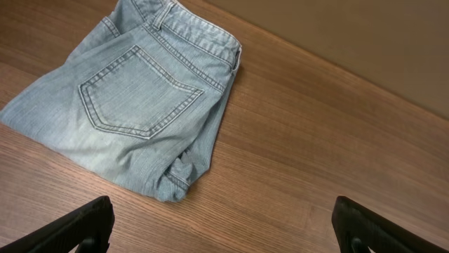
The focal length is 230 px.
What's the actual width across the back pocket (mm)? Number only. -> 126
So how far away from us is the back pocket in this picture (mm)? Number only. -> 305
